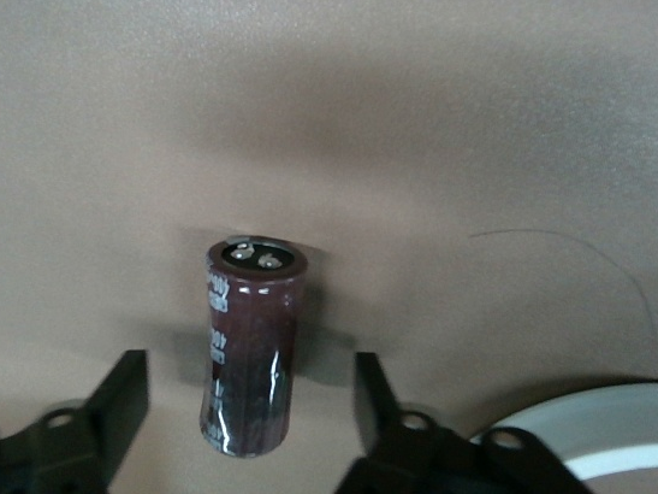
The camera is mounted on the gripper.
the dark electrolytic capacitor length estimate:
0.067 m.
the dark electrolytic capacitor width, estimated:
0.025 m.
